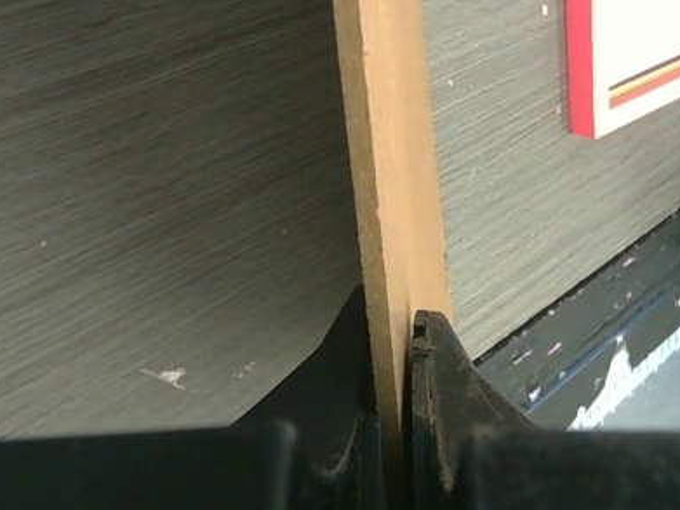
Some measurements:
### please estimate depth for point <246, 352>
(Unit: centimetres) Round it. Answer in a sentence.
Judging by eye, point <246, 352> is 36 cm from the camera.

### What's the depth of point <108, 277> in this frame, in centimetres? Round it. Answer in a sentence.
The distance between the lens and point <108, 277> is 31 cm.

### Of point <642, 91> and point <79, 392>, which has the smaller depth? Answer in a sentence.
Between point <79, 392> and point <642, 91>, the nearer to the camera turns out to be point <79, 392>.

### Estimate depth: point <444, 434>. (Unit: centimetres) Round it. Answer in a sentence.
Looking through the camera, point <444, 434> is about 8 cm away.

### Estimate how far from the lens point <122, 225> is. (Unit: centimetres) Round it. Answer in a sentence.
The depth of point <122, 225> is 30 cm.

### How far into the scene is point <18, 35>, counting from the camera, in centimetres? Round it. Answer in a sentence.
The picture puts point <18, 35> at a depth of 26 cm.

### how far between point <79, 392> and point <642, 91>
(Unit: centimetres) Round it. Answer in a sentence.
Point <79, 392> and point <642, 91> are 37 cm apart.

